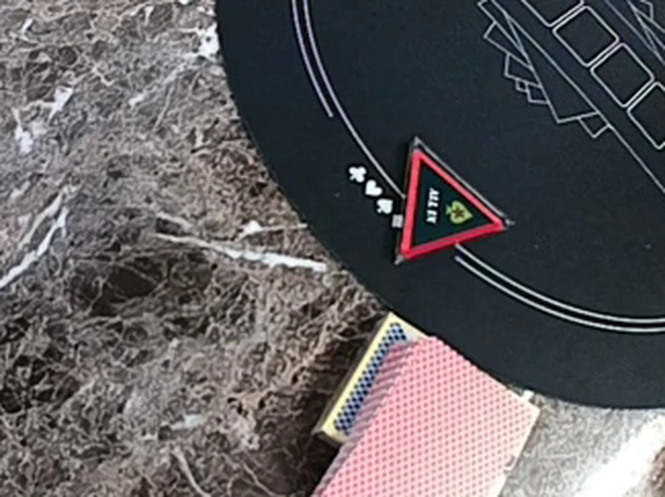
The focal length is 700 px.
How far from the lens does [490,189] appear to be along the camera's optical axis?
1.252 ft

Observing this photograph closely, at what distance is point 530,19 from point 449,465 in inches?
11.42

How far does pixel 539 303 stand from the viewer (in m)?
0.367

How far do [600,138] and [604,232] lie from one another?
63 millimetres

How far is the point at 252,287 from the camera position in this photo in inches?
13.28

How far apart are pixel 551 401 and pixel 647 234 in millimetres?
125

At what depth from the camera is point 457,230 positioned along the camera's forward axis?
0.365 meters

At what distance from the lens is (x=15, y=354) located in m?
0.301

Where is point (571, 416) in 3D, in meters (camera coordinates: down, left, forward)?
(0.088, -0.128, 0.352)

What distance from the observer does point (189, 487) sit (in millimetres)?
301

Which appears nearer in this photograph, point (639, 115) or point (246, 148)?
point (246, 148)

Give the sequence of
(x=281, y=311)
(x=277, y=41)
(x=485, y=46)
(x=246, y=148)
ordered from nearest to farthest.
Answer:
(x=281, y=311)
(x=246, y=148)
(x=277, y=41)
(x=485, y=46)

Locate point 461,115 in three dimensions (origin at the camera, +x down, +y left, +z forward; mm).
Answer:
(-76, -74, 393)

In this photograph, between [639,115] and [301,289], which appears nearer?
[301,289]

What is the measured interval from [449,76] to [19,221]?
0.825ft

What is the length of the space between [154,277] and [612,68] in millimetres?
322

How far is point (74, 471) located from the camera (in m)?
0.292

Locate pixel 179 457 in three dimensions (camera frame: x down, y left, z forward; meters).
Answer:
(0.095, 0.069, 0.305)

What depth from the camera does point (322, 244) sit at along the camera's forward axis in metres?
0.351

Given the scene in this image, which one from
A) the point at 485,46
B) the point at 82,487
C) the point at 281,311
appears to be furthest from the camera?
the point at 485,46

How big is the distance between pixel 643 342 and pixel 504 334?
9.1 cm

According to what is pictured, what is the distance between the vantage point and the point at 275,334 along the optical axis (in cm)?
33.2

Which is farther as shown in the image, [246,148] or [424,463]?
[246,148]
